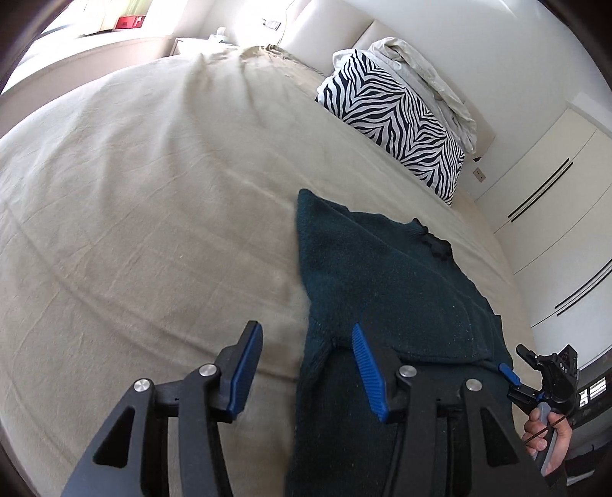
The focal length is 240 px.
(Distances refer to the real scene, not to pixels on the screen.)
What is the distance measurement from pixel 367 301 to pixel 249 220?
117mm

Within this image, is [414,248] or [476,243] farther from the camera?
[476,243]

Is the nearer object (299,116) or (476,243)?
(299,116)

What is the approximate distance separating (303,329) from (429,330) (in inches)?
5.91

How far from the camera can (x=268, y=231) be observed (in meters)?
0.18

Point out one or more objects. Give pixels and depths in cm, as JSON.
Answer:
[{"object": "dark teal knitted sweater", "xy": [382, 275], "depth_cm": 22.4}, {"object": "beige bed sheet", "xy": [152, 210], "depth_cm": 13.2}, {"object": "zebra-print pillow", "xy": [394, 118], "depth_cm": 59.3}]

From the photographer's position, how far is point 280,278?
163mm

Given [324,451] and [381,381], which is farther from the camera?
[324,451]

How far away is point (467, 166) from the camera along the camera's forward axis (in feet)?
5.64

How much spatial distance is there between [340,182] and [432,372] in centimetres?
26.2

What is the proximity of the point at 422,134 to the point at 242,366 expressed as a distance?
2.711ft

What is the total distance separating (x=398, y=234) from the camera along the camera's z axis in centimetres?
30.6

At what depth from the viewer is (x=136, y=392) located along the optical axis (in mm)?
57

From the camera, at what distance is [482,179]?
177.6cm

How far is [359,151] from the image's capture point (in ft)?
1.48

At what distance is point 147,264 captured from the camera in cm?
11.3

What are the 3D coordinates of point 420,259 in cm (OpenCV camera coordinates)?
(16.4, -0.6, 31.1)

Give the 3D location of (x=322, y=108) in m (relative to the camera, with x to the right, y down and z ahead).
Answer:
(0.040, -0.408, 0.522)
